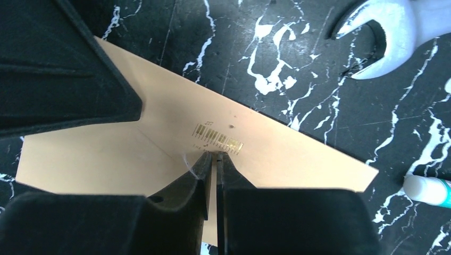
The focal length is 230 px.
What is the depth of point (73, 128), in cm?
14.1
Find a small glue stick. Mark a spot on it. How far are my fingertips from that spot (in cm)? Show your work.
Where the fingertips would meet: at (213, 157), depth ~ 14.9 cm
Small glue stick: at (428, 189), depth ~ 15.5 cm
Ahead = object depth - fingertip depth = 15.5 - 14.9 = 0.6 cm
Right of the fingertips ~ 14.6 cm
Down from the fingertips ~ 2.3 cm
Straight-line distance = sqrt(ahead**2 + right**2 + down**2) = sqrt(0.6**2 + 14.6**2 + 2.3**2) = 14.8 cm
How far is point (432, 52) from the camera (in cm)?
13.7
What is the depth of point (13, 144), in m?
0.144
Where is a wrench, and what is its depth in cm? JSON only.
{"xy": [414, 20], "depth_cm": 12.2}
